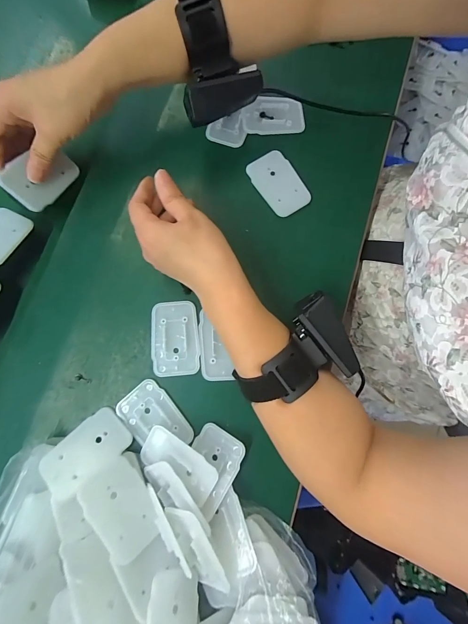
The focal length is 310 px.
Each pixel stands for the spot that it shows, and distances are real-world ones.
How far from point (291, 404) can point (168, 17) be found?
0.308 m

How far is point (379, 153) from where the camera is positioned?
1.089 feet

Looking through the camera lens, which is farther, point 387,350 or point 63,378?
point 387,350

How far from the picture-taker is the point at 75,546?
25.4 centimetres

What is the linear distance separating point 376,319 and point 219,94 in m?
0.280

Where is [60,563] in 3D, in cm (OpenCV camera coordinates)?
(-13.2, 18.8, 25.0)

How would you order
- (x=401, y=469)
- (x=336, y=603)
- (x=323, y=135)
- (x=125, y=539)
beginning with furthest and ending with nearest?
(x=336, y=603) → (x=323, y=135) → (x=125, y=539) → (x=401, y=469)

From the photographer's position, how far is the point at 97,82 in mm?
233

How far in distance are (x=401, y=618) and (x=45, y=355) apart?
62.0 centimetres

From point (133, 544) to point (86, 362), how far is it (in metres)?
0.152

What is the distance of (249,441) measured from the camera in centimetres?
29.0

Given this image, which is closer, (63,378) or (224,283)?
(224,283)

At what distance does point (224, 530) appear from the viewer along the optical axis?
0.893ft

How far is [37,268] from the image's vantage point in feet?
1.016

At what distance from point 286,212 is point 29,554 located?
14.10 inches

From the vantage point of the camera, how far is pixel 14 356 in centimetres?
30.0

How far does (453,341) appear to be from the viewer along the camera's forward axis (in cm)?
20.5

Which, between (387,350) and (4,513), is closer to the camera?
(4,513)

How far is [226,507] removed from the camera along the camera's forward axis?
27.4 centimetres

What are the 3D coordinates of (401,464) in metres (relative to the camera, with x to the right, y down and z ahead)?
(0.116, 0.104, 0.227)

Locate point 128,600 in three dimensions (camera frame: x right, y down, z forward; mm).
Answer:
(-79, 211, 248)

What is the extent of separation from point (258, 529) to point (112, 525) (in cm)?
11.8

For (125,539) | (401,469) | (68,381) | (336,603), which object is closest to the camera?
(401,469)
